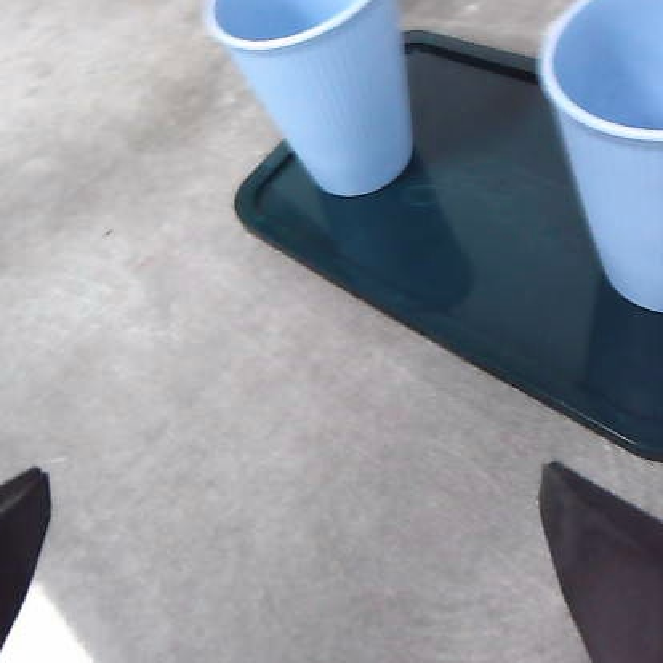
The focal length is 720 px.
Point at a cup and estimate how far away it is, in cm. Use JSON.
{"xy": [305, 12], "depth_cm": 35.5}
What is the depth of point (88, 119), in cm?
52.3
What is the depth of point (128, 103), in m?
0.52
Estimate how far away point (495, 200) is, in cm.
34.9
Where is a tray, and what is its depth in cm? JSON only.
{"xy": [471, 249], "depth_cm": 33.9}
